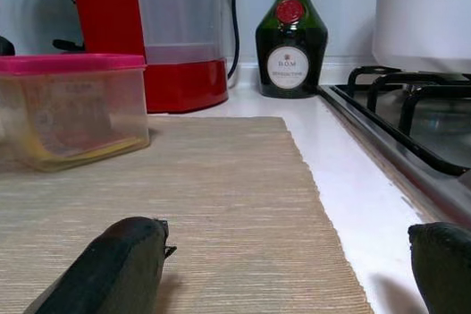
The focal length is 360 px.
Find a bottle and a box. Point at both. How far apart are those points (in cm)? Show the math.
Bottle: pixel (289, 43), depth: about 47.4 cm
Box: pixel (71, 110), depth: about 23.0 cm
Gap in the image plane: about 21.4 cm
Depth gap = 47.4 - 23.0 = 24.4 cm
Distance = sqrt(gap in the image plane^2 + depth gap^2) = sqrt(21.4^2 + 24.4^2) = 32.5 cm
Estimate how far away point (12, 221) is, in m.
0.164
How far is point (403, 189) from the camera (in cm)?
20.4
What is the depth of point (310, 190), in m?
0.197
